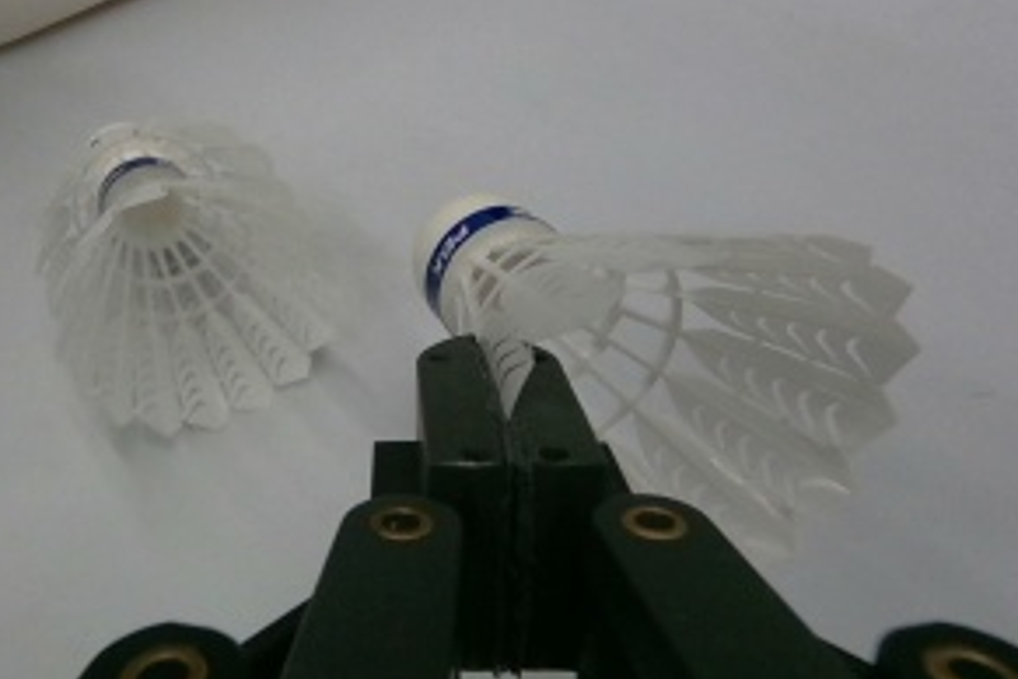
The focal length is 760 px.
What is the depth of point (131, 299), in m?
0.200
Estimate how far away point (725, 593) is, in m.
0.059
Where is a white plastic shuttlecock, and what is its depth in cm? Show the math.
Position in the image: (183, 271)
Edges: (49, 305), (314, 239)
Size in pixels = √((314 - 49)² + (305 - 239)²) = 273 px
Real size ≈ 7.5 cm
Distance from the camera = focal length · real size / size in pixels = 760 · 7.5 / 273 = 20.9 cm
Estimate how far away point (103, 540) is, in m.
0.174
